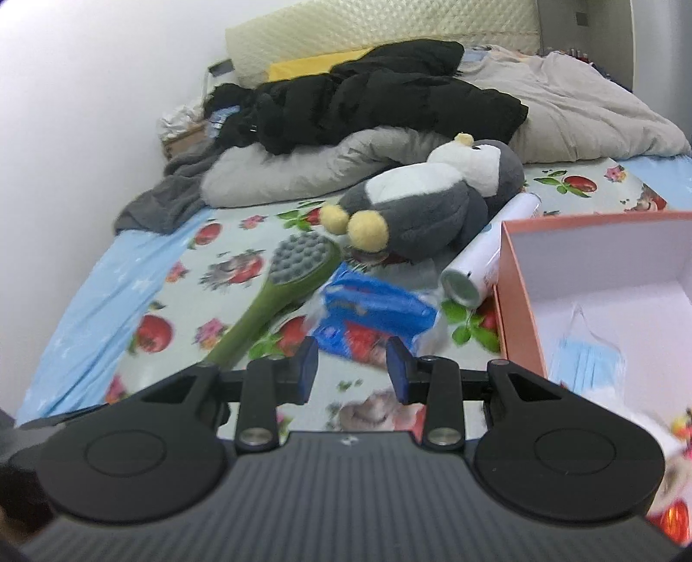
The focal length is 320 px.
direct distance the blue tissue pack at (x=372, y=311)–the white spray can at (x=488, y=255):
149 millimetres
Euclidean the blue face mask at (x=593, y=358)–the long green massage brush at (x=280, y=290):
396 millimetres
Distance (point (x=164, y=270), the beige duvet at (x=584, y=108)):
1044 millimetres
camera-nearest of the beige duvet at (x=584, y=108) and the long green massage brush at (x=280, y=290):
the long green massage brush
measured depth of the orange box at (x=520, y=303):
234 millimetres
